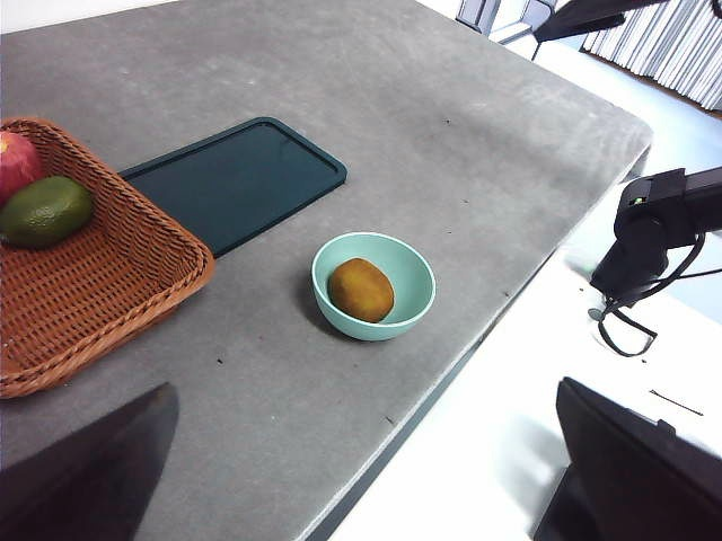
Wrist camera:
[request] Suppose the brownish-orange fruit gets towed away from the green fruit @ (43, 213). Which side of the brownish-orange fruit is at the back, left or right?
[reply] left
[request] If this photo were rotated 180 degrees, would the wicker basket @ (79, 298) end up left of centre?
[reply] no
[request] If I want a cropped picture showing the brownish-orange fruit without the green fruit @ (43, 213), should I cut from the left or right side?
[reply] left
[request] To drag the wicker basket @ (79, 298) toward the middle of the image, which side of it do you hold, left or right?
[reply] right
